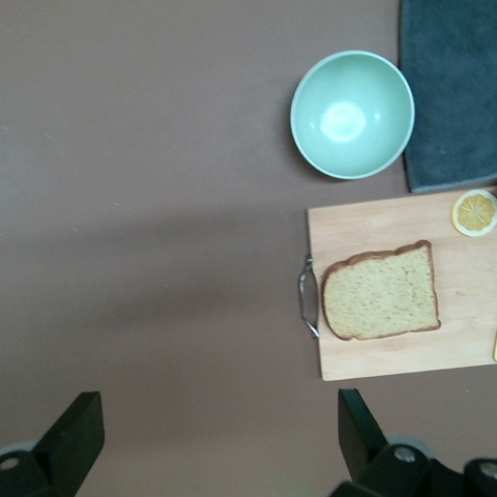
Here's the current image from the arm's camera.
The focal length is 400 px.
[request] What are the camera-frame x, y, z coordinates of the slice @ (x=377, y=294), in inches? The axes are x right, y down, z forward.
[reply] (6.5, 2.2, 20.2)
